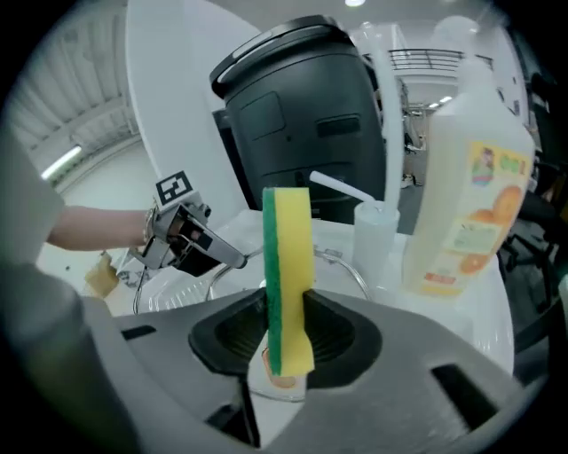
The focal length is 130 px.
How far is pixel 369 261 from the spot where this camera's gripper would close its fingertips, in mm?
143

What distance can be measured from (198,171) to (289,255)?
45.9 cm

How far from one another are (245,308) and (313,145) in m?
0.42

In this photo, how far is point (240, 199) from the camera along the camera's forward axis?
0.53 meters

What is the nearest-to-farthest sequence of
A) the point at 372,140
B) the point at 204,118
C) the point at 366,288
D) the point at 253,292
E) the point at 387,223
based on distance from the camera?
the point at 253,292 < the point at 387,223 < the point at 366,288 < the point at 372,140 < the point at 204,118

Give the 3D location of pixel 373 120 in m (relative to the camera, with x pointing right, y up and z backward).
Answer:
(0.246, 0.287, -0.280)

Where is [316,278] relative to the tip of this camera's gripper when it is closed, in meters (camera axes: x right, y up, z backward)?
(0.068, -0.058, -0.140)

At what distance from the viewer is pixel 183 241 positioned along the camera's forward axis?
6.85 inches

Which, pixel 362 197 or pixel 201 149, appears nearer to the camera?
pixel 362 197

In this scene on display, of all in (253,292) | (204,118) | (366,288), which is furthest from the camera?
(204,118)

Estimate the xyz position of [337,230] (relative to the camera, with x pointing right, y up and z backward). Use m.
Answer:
(0.112, -0.019, -0.275)

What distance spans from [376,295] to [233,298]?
212 millimetres

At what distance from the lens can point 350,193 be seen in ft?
0.48

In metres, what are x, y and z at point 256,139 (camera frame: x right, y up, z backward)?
(-0.102, 0.291, -0.422)

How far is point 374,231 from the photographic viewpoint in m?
0.14

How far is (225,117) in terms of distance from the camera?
0.66 metres

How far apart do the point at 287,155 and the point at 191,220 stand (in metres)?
0.35

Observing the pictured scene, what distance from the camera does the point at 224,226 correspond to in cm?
45.8

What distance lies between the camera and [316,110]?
30.2 centimetres

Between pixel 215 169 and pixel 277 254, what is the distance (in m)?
0.47

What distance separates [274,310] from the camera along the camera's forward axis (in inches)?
3.67

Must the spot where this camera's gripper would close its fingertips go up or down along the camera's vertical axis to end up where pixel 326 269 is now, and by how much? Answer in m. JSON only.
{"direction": "down", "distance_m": 0.033}

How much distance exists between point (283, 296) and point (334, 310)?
41 mm

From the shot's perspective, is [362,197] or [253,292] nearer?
[253,292]

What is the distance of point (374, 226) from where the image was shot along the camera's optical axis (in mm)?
140

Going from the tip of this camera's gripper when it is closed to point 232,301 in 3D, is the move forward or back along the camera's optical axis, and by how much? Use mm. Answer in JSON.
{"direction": "back", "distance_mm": 31}
